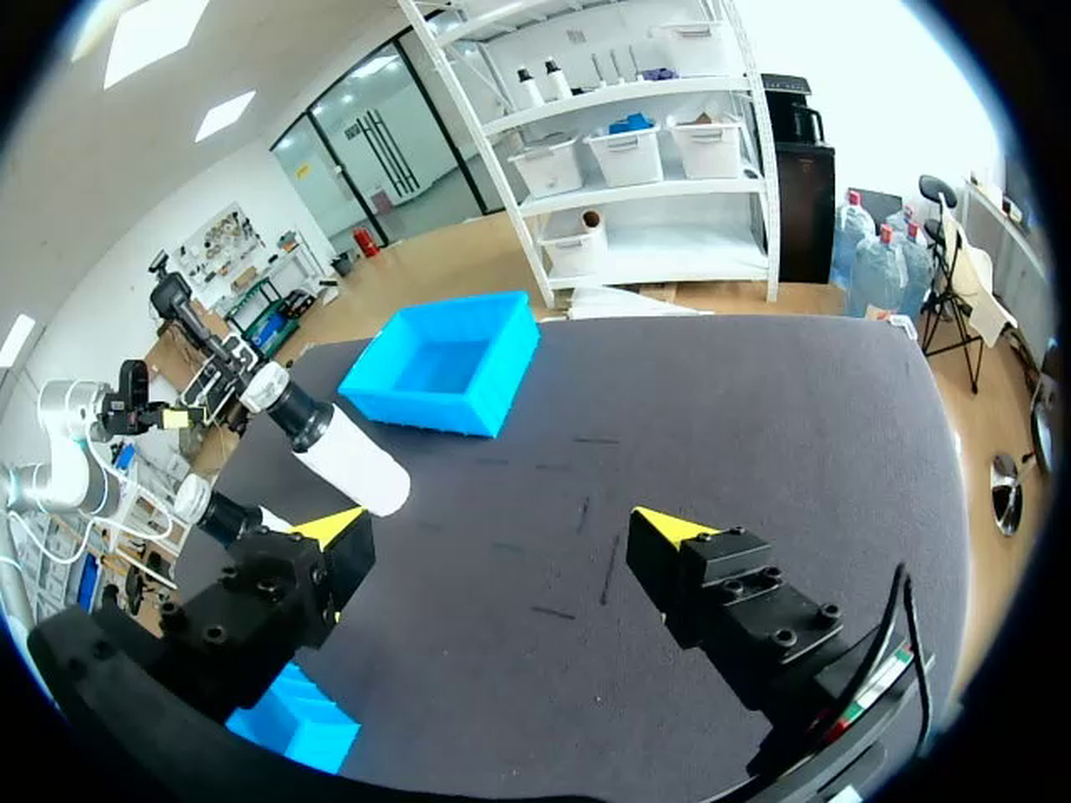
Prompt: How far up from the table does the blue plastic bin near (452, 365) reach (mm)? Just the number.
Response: 69

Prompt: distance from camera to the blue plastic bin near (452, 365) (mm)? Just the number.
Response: 486

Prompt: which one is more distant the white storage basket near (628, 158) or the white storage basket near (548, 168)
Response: white storage basket near (548, 168)

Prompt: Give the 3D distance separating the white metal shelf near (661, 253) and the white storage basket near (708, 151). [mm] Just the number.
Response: 627

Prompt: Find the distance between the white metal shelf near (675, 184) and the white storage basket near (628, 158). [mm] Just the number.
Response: 199

